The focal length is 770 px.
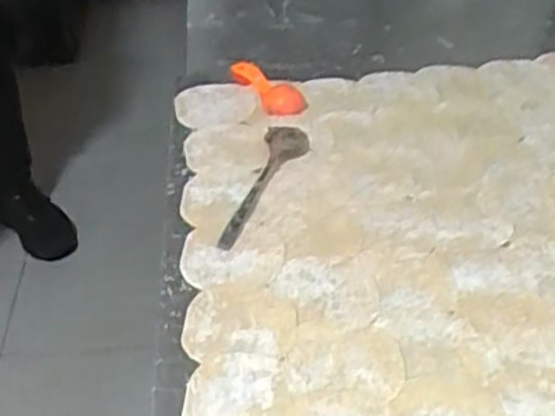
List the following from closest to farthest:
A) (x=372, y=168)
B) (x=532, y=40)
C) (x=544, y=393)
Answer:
(x=544, y=393), (x=372, y=168), (x=532, y=40)

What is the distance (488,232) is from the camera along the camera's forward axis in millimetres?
638

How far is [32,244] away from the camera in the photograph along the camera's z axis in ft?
6.009

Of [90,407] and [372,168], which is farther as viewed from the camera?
[90,407]

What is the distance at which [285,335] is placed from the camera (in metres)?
0.570

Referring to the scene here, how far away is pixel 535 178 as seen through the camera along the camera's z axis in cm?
69.1

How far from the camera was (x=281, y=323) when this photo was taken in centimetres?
58.0

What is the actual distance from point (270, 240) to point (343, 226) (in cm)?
6.5

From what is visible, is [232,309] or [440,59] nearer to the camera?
[232,309]

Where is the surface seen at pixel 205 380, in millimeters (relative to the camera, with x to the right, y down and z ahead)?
(-51, 122, 543)

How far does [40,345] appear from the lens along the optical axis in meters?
1.614

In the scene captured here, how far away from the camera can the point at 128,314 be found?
5.499 ft

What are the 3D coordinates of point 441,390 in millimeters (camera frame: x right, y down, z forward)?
(112, 125, 529)

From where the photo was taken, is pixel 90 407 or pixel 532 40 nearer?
pixel 532 40

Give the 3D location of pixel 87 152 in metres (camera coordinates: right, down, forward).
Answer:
(-0.513, -0.151, 2.063)

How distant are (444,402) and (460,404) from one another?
0.036 feet

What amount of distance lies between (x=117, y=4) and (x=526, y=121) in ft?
6.716

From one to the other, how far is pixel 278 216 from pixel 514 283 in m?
0.199

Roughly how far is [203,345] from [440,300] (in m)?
0.181

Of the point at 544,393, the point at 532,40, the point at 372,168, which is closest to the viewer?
the point at 544,393

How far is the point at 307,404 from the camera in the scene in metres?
0.524

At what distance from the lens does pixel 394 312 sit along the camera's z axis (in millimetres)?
582

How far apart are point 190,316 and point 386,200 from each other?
0.679ft
